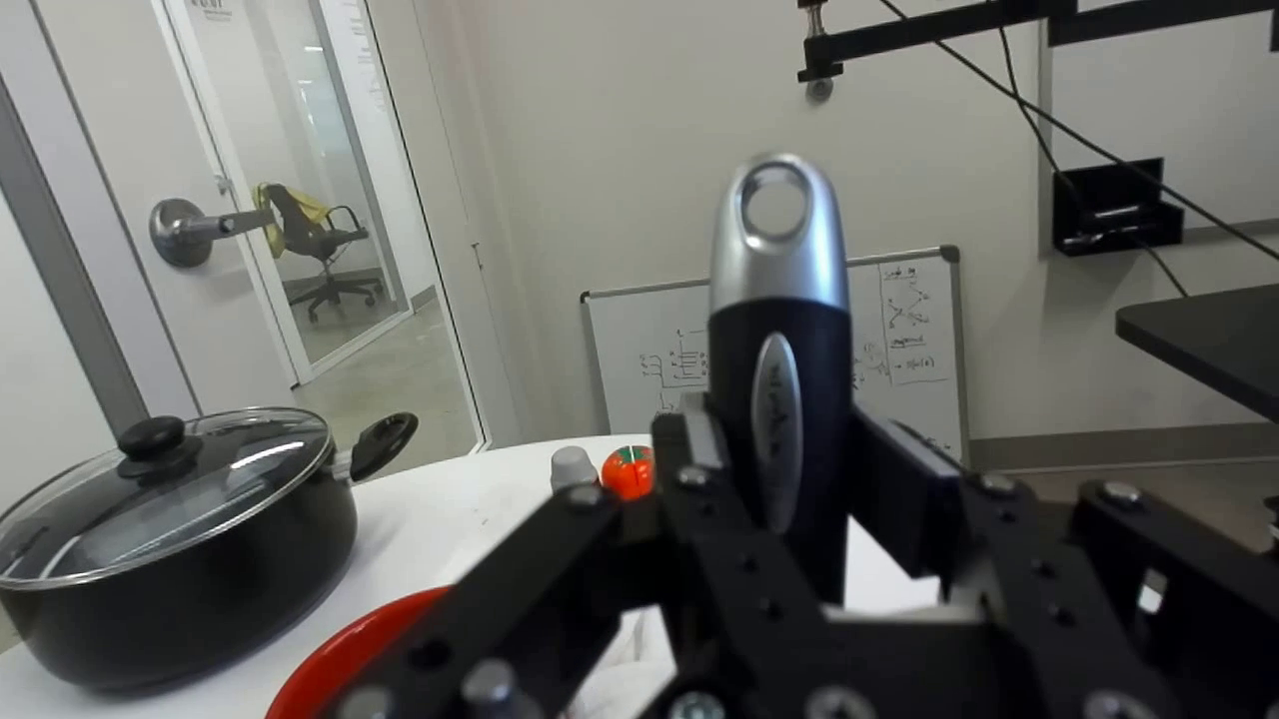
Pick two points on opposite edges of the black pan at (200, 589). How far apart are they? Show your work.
True size ≈ 18.6 cm
Edges: (148, 419), (284, 630)
Apparent size = √((284 − 148)² + (630 − 419)²) = 251 px
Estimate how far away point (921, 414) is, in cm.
203.8
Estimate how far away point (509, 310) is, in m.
2.01
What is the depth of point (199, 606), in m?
0.48
